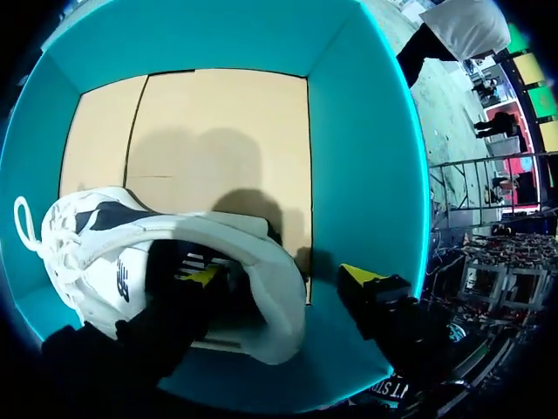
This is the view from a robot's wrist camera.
The spot at column 144, row 146 has a depth from the camera of 15 centimeters.
In camera coordinates, the spot at column 307, row 126 has a depth of 20 centimeters.
The scene depth at the spot at column 277, row 188 is 19 centimeters.
Checking the spot at column 303, row 169 against the spot at column 190, row 169, the farther from the camera turns out to be the spot at column 303, row 169.
From where the picture was taken, the spot at column 241, row 146 is about 18 centimeters away.
The distance from the camera to the spot at column 318, row 243 is 18 centimeters.
